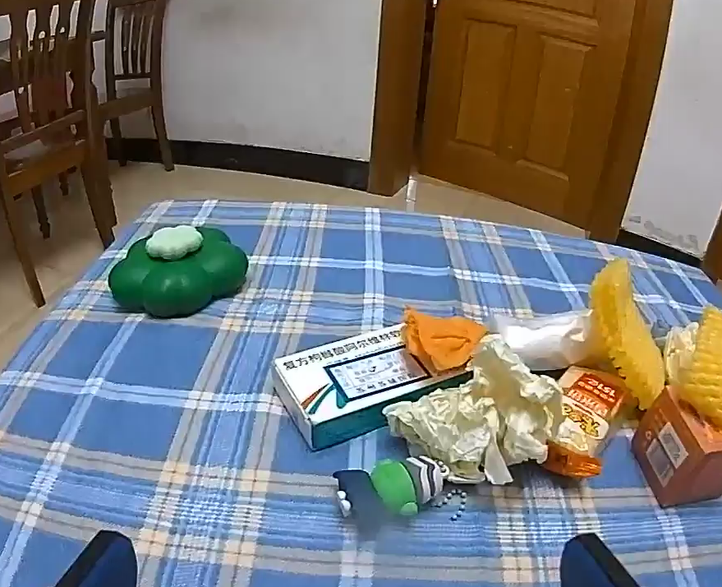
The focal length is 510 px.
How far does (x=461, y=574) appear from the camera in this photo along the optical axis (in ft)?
0.58

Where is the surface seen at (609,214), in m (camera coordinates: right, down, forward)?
(0.912, -0.326, 1.705)

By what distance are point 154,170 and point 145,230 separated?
6.881 feet

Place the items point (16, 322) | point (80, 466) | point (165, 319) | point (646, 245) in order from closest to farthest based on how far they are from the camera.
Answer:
point (80, 466) → point (165, 319) → point (16, 322) → point (646, 245)

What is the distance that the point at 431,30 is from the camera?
1.97m

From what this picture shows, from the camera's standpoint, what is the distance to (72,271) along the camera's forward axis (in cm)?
148.1

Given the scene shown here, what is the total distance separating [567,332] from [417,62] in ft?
6.28

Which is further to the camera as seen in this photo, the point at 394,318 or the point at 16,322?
the point at 16,322

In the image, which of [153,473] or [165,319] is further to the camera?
[165,319]

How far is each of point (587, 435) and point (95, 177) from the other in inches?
65.25

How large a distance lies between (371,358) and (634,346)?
0.15 meters

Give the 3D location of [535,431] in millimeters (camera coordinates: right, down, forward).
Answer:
(74, 56, 198)

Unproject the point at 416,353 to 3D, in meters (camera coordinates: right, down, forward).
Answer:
(0.026, 0.028, 0.240)

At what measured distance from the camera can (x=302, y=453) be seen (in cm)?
22.7

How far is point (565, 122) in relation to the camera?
1.83 m

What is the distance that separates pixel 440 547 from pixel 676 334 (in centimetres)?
20.7

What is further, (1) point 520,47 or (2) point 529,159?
(2) point 529,159

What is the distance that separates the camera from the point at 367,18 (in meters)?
1.70

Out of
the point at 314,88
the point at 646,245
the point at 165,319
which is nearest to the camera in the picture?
the point at 165,319

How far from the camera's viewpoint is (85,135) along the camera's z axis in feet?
4.40

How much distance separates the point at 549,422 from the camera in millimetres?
197

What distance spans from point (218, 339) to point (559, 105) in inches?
75.52

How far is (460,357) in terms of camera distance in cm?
24.3
